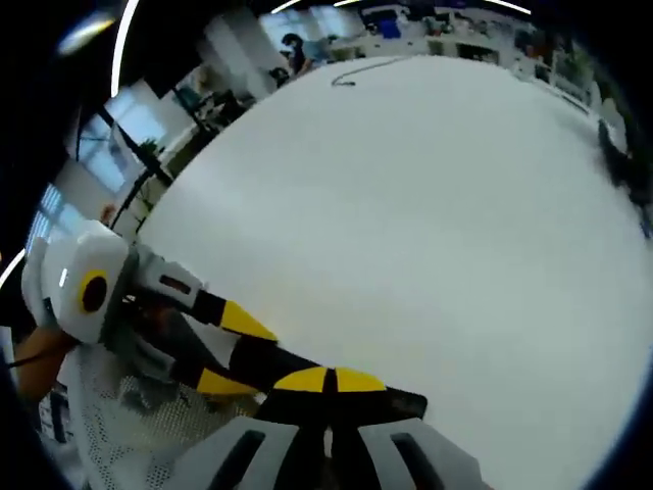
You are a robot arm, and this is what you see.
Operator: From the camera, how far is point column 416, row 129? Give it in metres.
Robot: 0.247 metres.
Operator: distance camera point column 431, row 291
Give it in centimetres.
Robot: 14.7 centimetres.
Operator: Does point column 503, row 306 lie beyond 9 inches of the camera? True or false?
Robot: False.
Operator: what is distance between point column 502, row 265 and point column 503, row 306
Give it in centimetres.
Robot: 3.4 centimetres.
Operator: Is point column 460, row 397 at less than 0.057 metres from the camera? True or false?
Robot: False.
